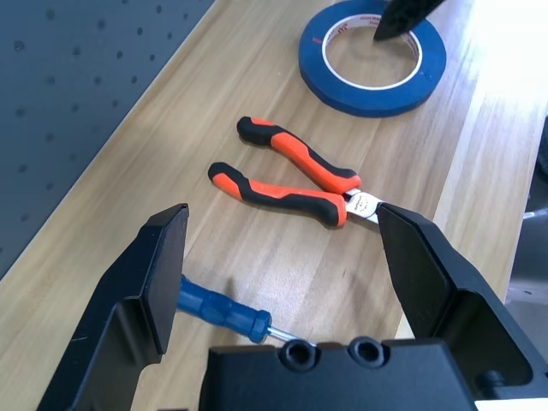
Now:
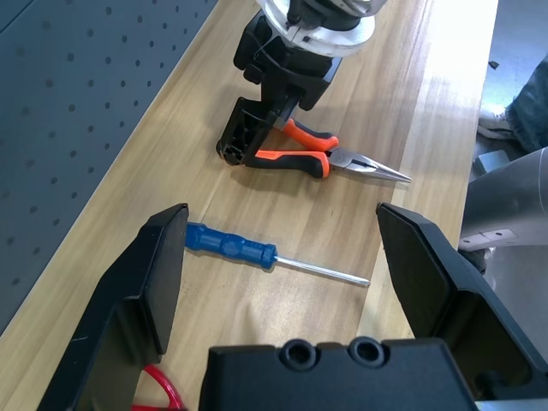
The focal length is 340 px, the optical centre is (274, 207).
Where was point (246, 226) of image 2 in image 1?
[236, 279]
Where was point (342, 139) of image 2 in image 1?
[365, 177]
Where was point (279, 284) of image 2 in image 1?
hidden
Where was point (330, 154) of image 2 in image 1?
[349, 198]
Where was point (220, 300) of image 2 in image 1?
[194, 375]
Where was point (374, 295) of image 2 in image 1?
hidden
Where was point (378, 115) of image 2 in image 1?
[410, 148]
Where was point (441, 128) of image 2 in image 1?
[487, 174]
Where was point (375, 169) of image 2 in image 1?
hidden
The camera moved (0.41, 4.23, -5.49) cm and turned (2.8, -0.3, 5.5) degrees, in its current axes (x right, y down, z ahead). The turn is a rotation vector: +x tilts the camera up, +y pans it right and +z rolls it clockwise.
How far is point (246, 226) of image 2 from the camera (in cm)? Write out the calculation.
Match in image 1: (236, 279)
Lens distortion: small
Without the rotation = (236, 279) rotated by (-2.8, 0.3, -5.5) degrees = (245, 300)
Disparity in y = 300 − 226 = 74 px
Pixels from centre = 300 − 207 = 93 px
Depth = (focal length × move down − pixels from centre × move ahead) / disparity = (340 × 4.23 − 93 × (-5.49)) / 74 = (1438.2 − (-510.57)) / 74 = 1948.77 / 74 = 26.3 cm
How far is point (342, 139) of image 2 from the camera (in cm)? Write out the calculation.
Match in image 1: (365, 177)
Lens distortion: small
Without the rotation = (365, 177) rotated by (-2.8, 0.3, -5.5) degrees = (364, 185)
Disparity in y = 185 − 139 = 46 px
Pixels from centre = 185 − 207 = -22 px
Depth = (focal length × move down − pixels from centre × move ahead) / disparity = (340 × 4.23 − (-22) × (-5.49)) / 46 = (1438.2 − 120.78) / 46 = 1317.42 / 46 = 28.6 cm
